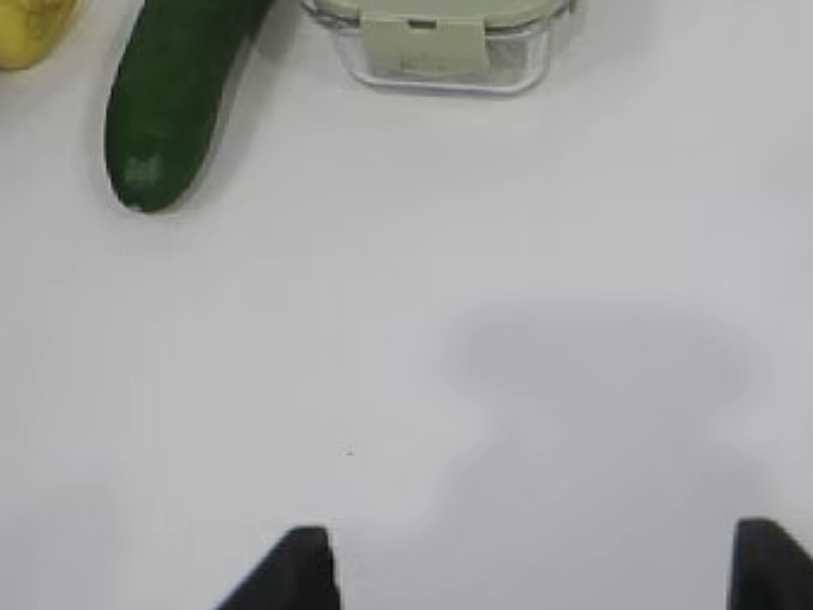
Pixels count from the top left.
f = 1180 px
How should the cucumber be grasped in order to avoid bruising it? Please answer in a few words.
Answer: Gently, across its narrow width
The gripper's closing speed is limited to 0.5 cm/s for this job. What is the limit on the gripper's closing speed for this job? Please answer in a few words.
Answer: 0.5 cm/s
How far ahead of your fingertips is the cucumber at 194,47, counting only the way the gripper faces in cm?
Answer: about 36.5 cm
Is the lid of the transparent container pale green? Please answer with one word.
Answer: Yes
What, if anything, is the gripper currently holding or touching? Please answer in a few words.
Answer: Nothing
